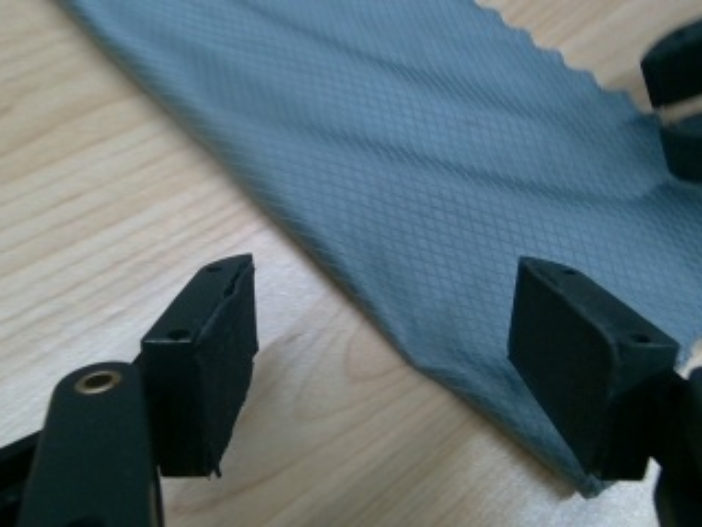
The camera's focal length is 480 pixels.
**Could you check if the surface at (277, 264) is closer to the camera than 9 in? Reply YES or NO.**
YES

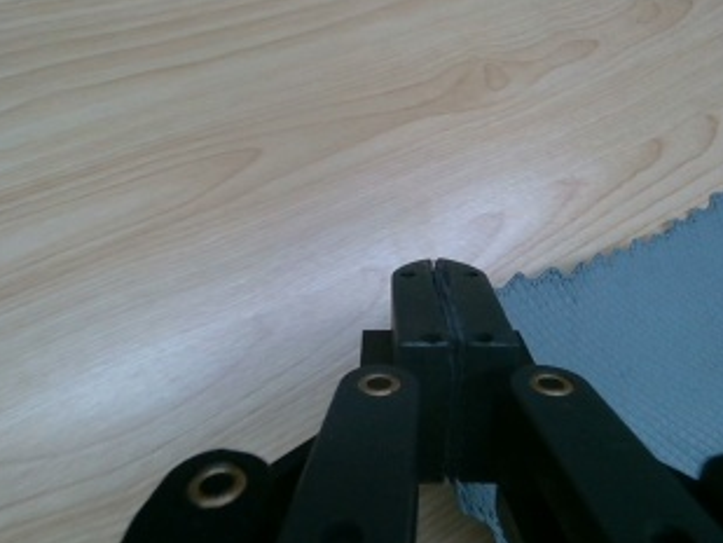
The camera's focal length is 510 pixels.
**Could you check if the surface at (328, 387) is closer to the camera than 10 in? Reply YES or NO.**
YES

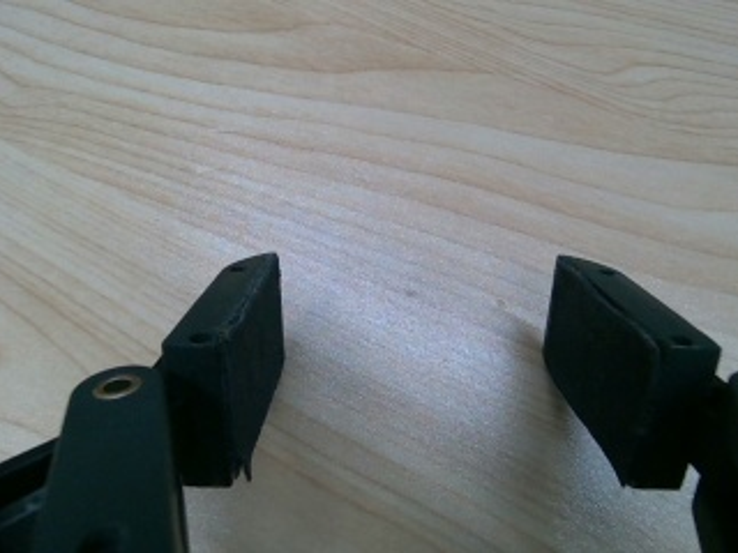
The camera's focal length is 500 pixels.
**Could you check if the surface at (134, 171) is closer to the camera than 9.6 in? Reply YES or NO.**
YES

